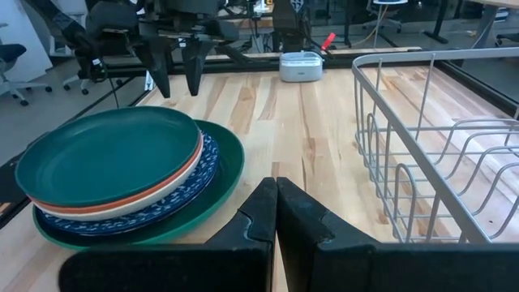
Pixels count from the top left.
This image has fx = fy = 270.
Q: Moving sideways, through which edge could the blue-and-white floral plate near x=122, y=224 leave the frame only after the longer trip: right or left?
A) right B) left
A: A
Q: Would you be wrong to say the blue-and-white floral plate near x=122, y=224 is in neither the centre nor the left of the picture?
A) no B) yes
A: B
